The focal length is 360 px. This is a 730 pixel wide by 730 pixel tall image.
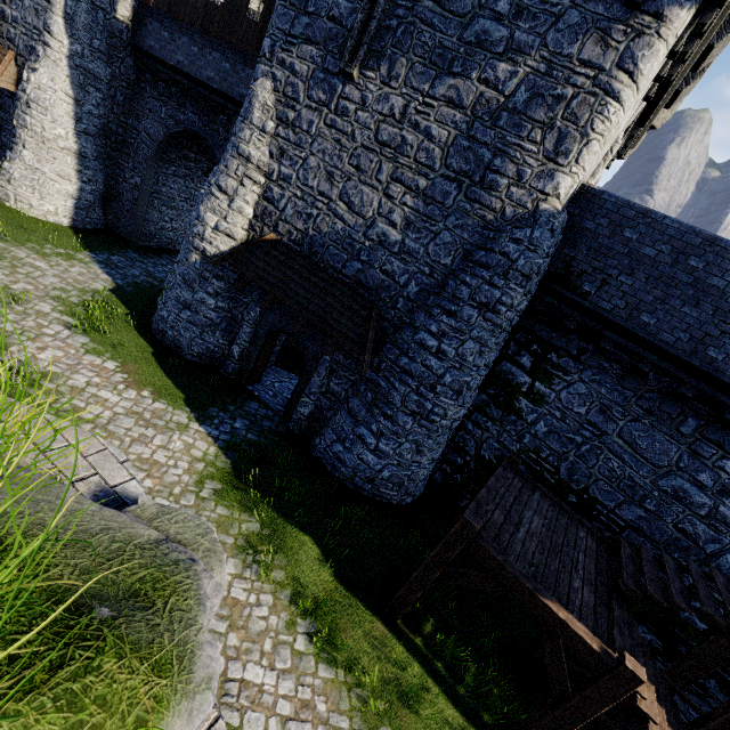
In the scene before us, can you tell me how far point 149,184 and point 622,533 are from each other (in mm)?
23575

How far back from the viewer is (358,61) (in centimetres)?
959

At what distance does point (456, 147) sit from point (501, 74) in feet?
5.54

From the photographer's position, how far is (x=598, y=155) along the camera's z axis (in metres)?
8.59

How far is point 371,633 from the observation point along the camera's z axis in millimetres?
7473

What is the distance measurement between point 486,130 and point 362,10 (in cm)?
458

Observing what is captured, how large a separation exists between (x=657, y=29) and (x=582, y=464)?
10004 mm

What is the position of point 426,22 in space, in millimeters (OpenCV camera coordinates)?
(1484, -8334, 8875)

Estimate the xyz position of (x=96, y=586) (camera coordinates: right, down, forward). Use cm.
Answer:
(-122, 101, 165)

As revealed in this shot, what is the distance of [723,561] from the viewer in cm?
889

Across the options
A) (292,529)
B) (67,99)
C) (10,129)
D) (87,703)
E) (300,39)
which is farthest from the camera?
(10,129)

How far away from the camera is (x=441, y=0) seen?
341 inches

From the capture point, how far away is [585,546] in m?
8.24

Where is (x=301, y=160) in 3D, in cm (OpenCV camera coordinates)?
(-189, -610, 1088)

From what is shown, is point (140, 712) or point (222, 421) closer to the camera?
point (140, 712)

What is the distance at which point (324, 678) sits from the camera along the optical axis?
6605 mm

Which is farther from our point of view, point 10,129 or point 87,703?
point 10,129

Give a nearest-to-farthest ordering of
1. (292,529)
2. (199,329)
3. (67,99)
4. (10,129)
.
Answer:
(292,529), (199,329), (67,99), (10,129)

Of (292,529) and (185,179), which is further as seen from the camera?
(185,179)

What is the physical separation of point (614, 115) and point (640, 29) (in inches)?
59.2

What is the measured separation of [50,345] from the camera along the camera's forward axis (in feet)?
34.7

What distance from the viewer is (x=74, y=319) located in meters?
12.0

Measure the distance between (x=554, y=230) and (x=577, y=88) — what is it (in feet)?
9.51
